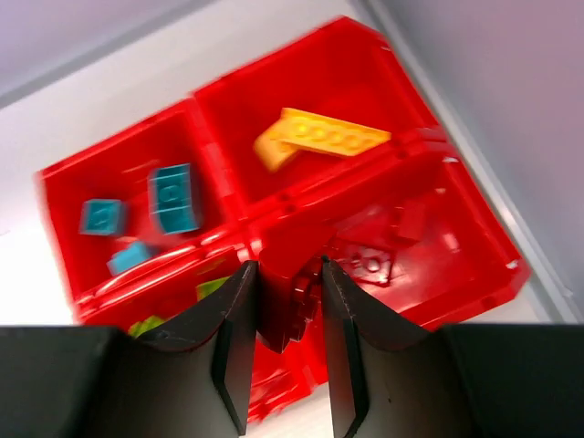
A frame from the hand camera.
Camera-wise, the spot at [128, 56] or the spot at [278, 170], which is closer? The spot at [278, 170].
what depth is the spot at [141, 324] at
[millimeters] 313 mm.
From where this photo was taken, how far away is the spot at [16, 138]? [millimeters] 396 mm.
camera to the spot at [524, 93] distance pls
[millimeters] 272 mm.
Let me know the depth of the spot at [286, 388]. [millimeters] 232 mm.
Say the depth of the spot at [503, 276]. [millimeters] 252 mm.
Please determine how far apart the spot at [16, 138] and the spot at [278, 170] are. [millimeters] 303 mm.
